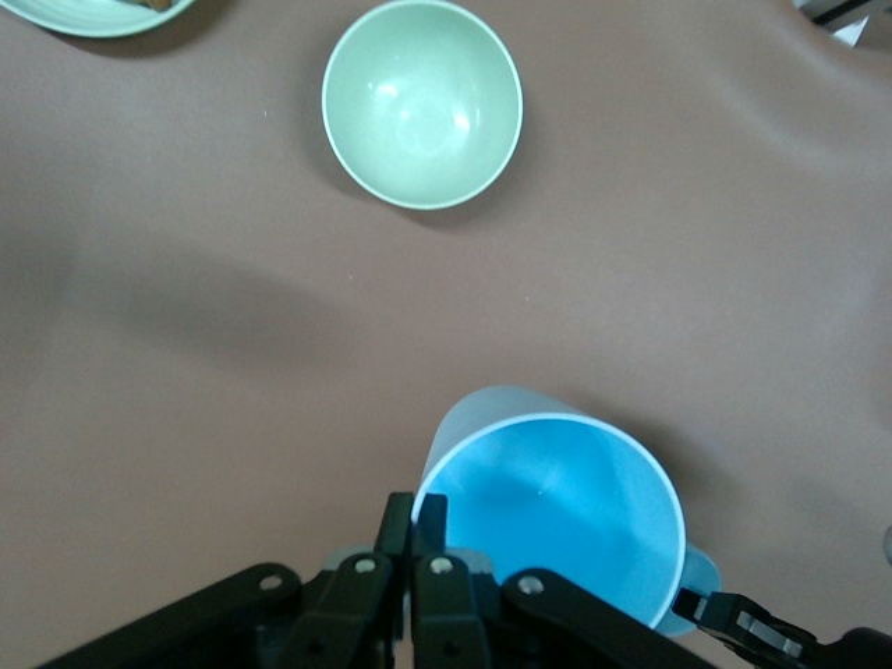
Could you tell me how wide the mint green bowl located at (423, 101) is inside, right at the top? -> 13 cm
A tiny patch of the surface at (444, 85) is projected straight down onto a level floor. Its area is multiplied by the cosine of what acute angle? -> 17°
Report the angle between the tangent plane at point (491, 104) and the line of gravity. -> 37°
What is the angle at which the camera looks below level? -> 79°
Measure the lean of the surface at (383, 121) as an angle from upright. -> 77°
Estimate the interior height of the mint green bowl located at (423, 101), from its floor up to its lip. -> 4 cm
